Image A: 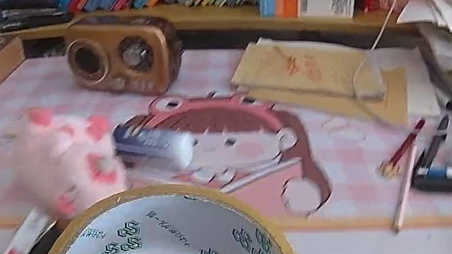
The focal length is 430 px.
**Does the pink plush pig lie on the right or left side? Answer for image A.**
Left.

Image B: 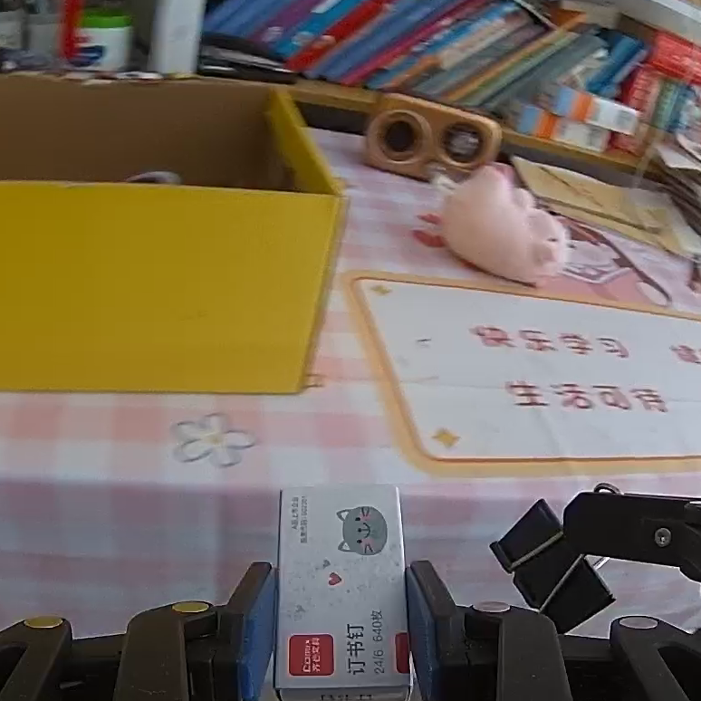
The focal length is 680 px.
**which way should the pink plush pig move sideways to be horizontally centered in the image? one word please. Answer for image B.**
Left.

